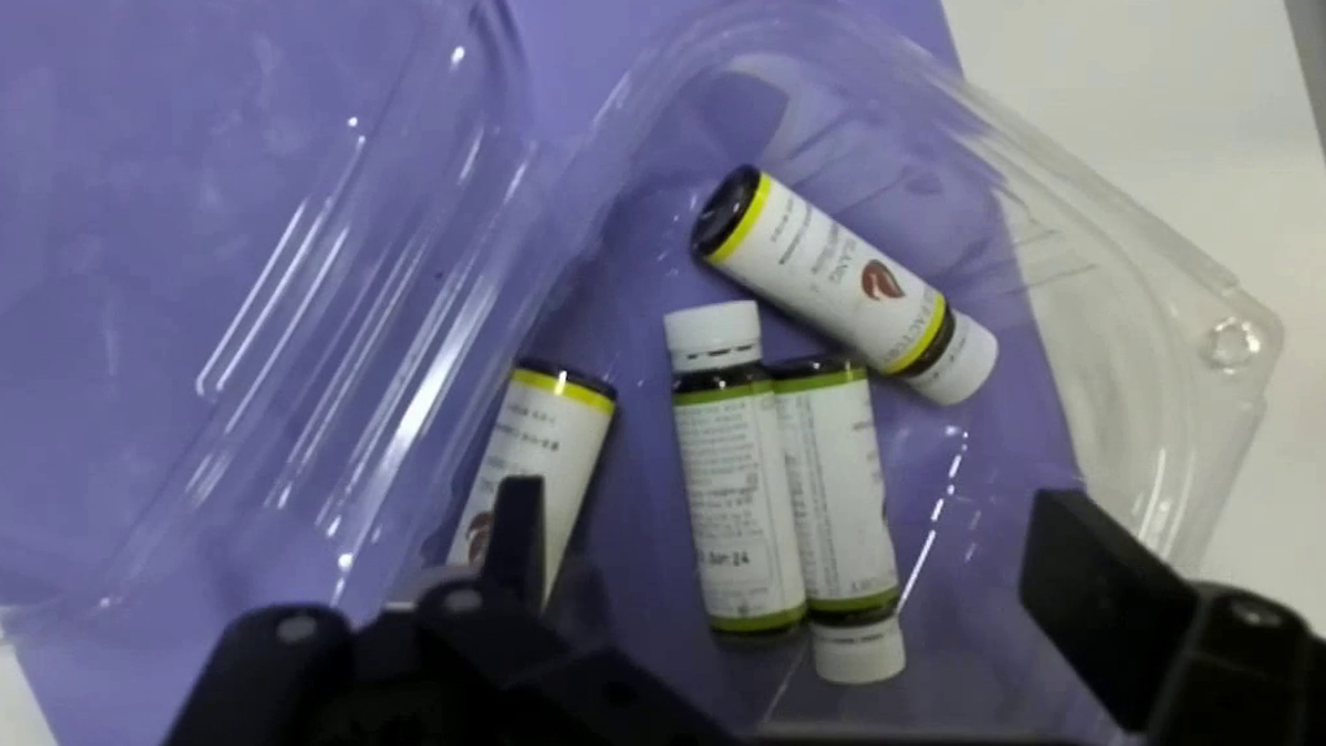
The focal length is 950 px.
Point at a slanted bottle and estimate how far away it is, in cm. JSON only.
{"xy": [828, 274], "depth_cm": 21.7}
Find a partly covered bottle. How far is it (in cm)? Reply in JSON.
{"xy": [537, 442], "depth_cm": 20.3}
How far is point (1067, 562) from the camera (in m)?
0.149
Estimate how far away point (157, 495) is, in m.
0.201
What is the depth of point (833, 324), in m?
0.223
